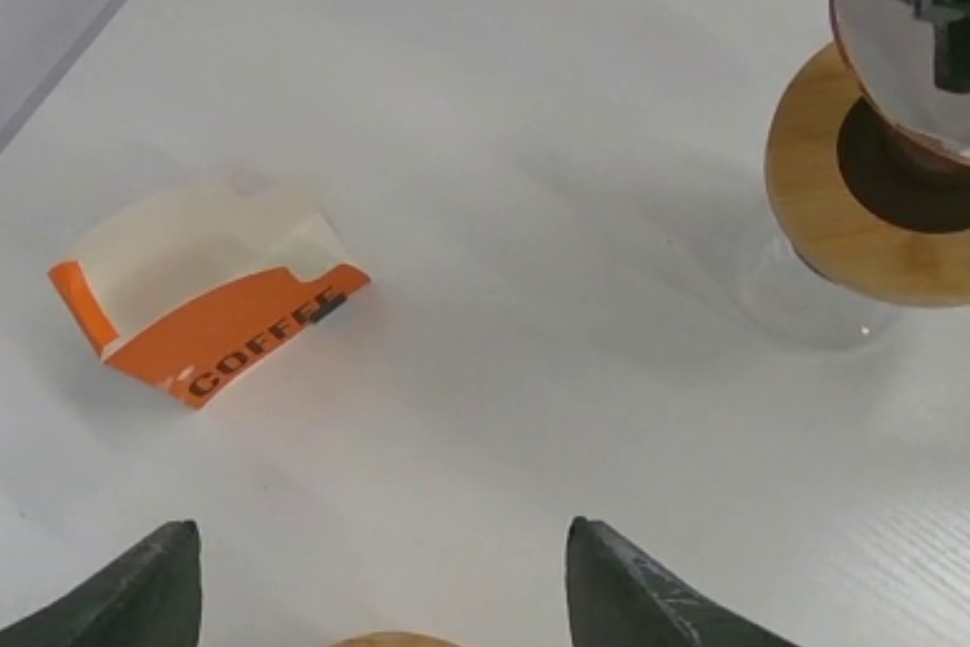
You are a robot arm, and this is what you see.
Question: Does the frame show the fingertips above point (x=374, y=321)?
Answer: no

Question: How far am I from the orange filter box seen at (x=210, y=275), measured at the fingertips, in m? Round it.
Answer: 0.33 m

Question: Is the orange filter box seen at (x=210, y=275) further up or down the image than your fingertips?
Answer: up

